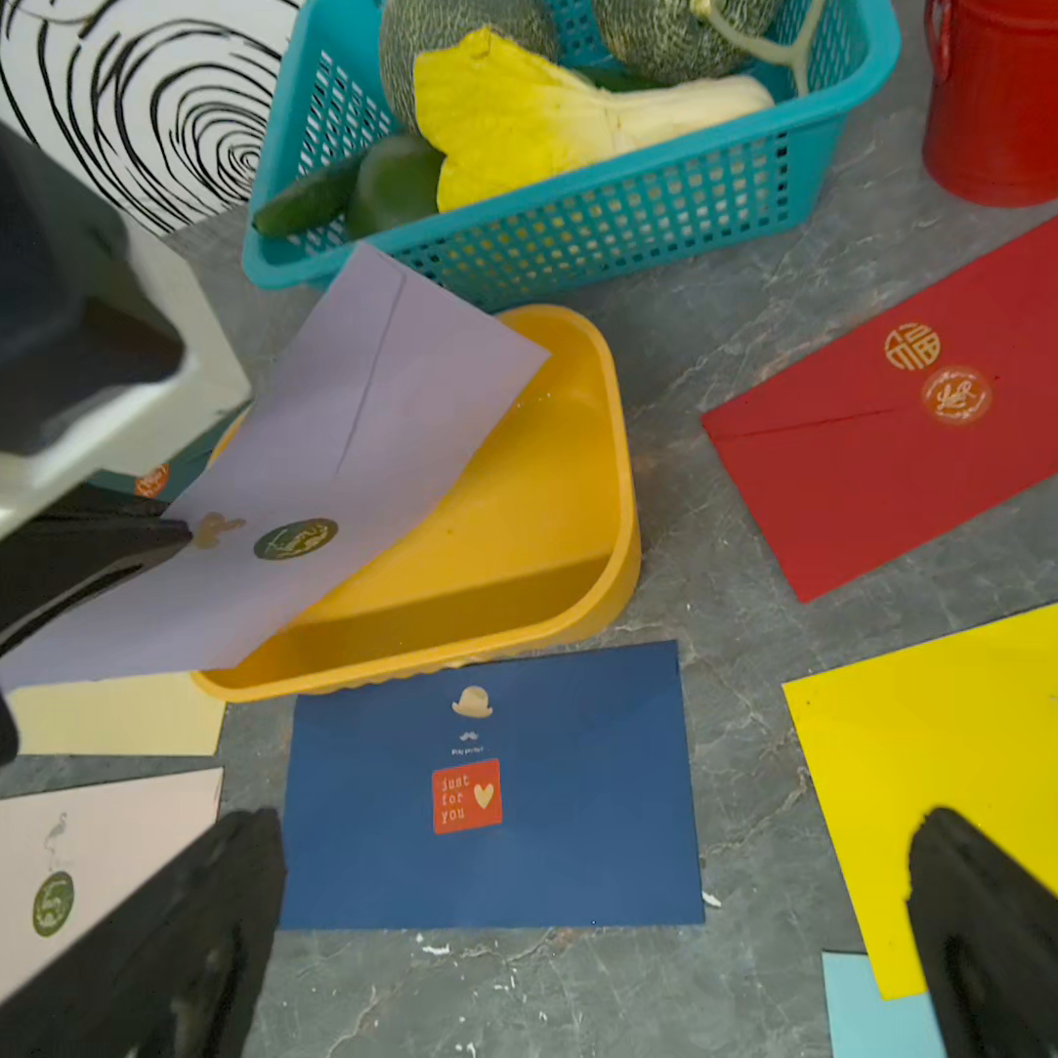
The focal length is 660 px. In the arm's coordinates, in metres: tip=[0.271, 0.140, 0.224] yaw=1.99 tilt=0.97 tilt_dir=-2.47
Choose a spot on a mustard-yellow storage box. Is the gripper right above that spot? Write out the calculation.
Mustard-yellow storage box: pixel (544, 516)
Where the gripper would land: (774, 831)
Offset right in the picture ≈ -0.109 m
Offset up in the picture ≈ 0.146 m
Picture right, in the arm's axes = (cos(yaw), sin(yaw)) = (cos(1.99), sin(1.99)) = (-0.407, 0.913)
Picture up, in the arm's axes = (-sin(yaw), cos(yaw)) = (-0.913, -0.407)
Move = offset right × picture right + offset up × picture up = -0.109 × (-0.407, 0.913) + 0.146 × (-0.913, -0.407) = (-0.089, -0.159) m
Goal = tip + move = (0.271, 0.140) + (-0.089, -0.159) = (0.182, -0.019) m
Length of the move = √((-0.089)² + (-0.159)²) = 0.182 m
Lined up (within 0.02 m)? 0.182 ≥ 0.02, so no
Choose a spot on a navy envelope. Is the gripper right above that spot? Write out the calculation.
Navy envelope: pixel (568, 798)
Where the gripper would land: (774, 831)
Offset right in the picture ≈ -0.093 m
Offset up in the picture ≈ 0.012 m
Picture right, in the arm's axes = (cos(yaw), sin(yaw)) = (cos(1.99), sin(1.99)) = (-0.407, 0.913)
Picture up, in the arm's axes = (-sin(yaw), cos(yaw)) = (-0.913, -0.407)
Move = offset right × picture right + offset up × picture up = -0.093 × (-0.407, 0.913) + 0.012 × (-0.913, -0.407) = (0.027, -0.090) m
Goal = tip + move = (0.271, 0.140) + (0.027, -0.090) = (0.298, 0.050) m
Length of the move = √(0.027² + (-0.090)²) = 0.094 m
Lined up (within 0.02 m)? 0.094 ≥ 0.02, so no
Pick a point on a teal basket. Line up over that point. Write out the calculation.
Teal basket: pixel (588, 222)
Where the gripper would land: (774, 831)
Offset right in the picture ≈ -0.059 m
Offset up in the picture ≈ 0.273 m
Picture right, in the arm's axes = (cos(yaw), sin(yaw)) = (cos(1.99), sin(1.99)) = (-0.407, 0.913)
Picture up, in the arm's axes = (-sin(yaw), cos(yaw)) = (-0.913, -0.407)
Move = offset right × picture right + offset up × picture up = -0.059 × (-0.407, 0.913) + 0.273 × (-0.913, -0.407) = (-0.225, -0.165) m
Goal = tip + move = (0.271, 0.140) + (-0.225, -0.165) = (0.046, -0.025) m
Length of the move = √((-0.225)² + (-0.165)²) = 0.279 m
Lined up already (within 0.02 m)? 0.279 ≥ 0.02, so no
